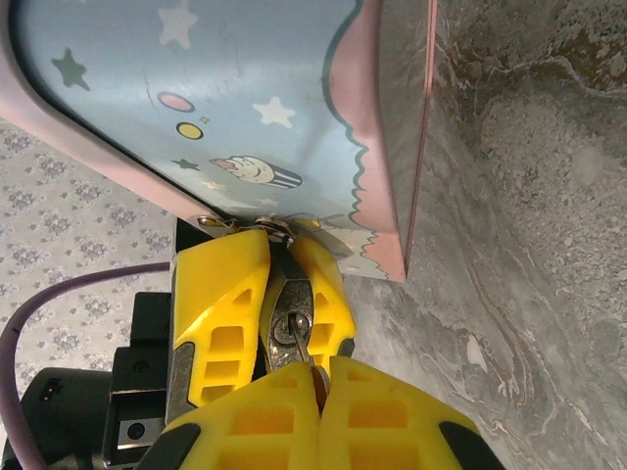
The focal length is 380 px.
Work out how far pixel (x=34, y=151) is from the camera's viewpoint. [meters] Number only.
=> 0.767
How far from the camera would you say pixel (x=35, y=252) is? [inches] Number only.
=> 29.7
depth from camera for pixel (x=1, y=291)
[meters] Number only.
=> 0.745
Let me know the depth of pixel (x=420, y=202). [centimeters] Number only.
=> 26.7
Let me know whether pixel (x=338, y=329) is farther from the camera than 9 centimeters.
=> yes
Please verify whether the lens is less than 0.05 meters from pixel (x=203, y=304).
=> no
